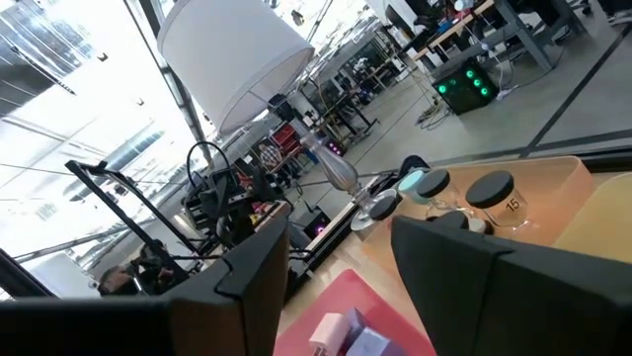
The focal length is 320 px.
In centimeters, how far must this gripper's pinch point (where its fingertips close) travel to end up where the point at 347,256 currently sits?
59.8

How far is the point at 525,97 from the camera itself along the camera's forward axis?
2841 mm

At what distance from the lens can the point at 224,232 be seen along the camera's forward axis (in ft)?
2.154

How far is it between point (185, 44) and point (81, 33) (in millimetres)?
3146

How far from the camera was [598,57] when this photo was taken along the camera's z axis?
2.456 meters

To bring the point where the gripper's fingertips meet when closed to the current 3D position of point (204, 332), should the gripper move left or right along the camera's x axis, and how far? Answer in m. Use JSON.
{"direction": "left", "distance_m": 0.026}

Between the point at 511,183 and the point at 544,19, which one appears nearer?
the point at 511,183

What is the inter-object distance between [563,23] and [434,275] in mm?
4014

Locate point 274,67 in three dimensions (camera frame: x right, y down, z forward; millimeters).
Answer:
(-70, -186, 544)

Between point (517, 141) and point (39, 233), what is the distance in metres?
5.002

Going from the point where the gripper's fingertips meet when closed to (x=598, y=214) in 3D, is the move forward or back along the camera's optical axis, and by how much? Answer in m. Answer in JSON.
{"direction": "forward", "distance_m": 0.139}

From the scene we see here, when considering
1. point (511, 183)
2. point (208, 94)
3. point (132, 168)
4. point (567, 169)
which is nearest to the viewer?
point (511, 183)

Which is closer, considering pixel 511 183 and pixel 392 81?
pixel 511 183

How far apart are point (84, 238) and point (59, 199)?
0.614 meters

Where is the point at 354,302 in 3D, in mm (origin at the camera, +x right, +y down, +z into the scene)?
(58, 184, 473)

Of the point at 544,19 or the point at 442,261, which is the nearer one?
the point at 442,261

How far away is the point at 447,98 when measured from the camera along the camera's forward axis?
367.0cm

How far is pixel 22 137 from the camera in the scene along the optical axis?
333.3cm

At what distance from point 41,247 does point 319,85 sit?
160.68 inches

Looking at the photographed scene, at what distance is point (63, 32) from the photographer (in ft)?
9.028

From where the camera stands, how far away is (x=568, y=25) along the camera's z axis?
3.033 meters

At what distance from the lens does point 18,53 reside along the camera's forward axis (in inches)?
104.07

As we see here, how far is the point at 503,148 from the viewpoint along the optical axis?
2.453 meters

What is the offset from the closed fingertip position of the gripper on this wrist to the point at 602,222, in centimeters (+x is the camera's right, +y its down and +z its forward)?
(21.4, 1.6, 13.9)

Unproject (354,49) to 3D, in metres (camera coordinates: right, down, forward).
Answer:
(0.588, -1.920, 4.832)

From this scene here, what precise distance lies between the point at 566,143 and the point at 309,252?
195.4 centimetres

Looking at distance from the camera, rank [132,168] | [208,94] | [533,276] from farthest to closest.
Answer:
1. [132,168]
2. [208,94]
3. [533,276]
